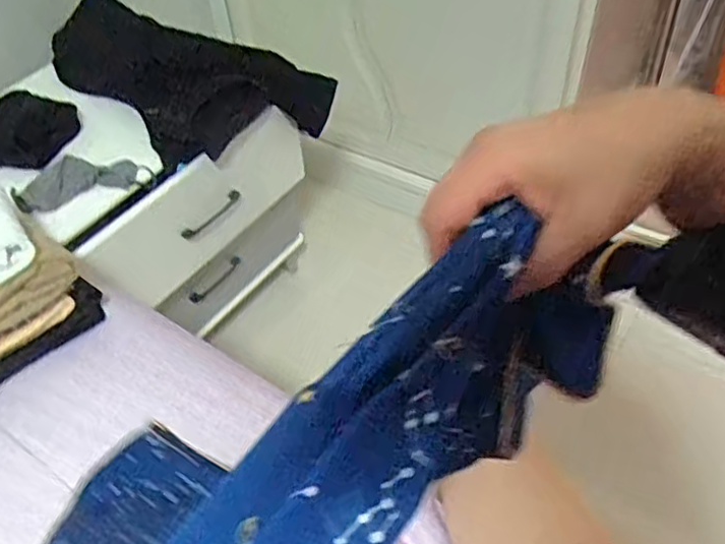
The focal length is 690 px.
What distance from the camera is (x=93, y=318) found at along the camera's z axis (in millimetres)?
838

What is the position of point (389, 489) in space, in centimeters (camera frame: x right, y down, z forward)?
(1.0, 7.8, 24.8)

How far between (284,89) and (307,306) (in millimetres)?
520

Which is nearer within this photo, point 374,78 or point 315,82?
point 315,82

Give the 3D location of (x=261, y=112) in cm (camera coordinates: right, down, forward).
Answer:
(-16.9, -26.7, 115.1)

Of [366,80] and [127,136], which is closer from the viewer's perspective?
[127,136]

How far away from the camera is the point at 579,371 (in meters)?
0.338

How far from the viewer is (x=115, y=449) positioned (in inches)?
27.99

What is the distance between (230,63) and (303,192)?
590 mm

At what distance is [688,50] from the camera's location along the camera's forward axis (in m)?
1.512

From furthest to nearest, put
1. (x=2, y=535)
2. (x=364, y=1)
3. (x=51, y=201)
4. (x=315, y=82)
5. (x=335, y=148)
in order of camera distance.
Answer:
(x=335, y=148), (x=364, y=1), (x=315, y=82), (x=51, y=201), (x=2, y=535)

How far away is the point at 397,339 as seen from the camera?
0.877ft

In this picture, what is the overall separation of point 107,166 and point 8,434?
429mm

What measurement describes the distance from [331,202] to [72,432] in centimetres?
105.8

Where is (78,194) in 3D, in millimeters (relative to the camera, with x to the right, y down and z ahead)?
(-408, -111, 969)

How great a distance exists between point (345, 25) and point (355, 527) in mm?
1334

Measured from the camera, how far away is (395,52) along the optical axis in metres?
1.591

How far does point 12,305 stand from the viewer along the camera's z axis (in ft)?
2.510

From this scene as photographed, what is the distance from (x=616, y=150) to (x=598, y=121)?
0.049 ft

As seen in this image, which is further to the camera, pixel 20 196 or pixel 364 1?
pixel 364 1

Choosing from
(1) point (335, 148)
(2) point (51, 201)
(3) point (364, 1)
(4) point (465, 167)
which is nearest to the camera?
(4) point (465, 167)

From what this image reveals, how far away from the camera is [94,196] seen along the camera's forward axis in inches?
38.08

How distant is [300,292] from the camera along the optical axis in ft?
4.845
